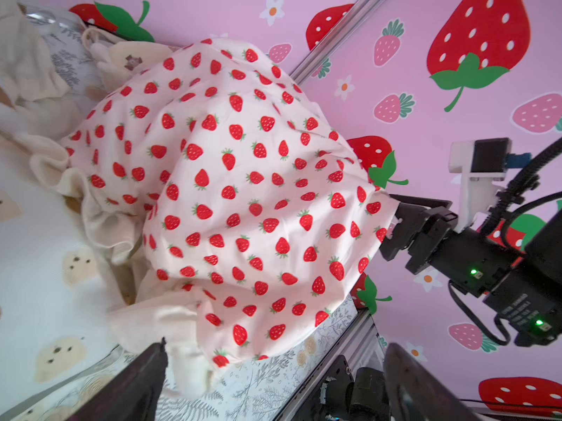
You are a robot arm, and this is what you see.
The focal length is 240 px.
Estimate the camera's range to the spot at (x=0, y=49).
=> Approximately 31 centimetres
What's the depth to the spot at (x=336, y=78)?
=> Approximately 70 centimetres
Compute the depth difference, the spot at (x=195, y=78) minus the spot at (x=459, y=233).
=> Approximately 5 centimetres
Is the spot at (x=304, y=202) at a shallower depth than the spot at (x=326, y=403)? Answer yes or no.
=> Yes
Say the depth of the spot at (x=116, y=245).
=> Approximately 28 centimetres
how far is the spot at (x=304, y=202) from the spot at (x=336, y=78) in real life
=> Approximately 57 centimetres
